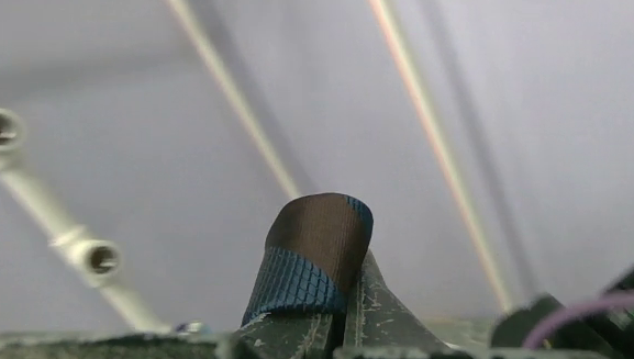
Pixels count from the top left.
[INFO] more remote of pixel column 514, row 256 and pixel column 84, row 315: pixel column 514, row 256
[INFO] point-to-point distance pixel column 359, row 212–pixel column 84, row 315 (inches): 23.8
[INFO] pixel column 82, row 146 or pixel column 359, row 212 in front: pixel column 359, row 212
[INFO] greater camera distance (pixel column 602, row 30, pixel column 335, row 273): pixel column 602, row 30
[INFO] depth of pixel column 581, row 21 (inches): 25.2
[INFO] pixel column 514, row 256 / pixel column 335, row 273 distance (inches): 34.8
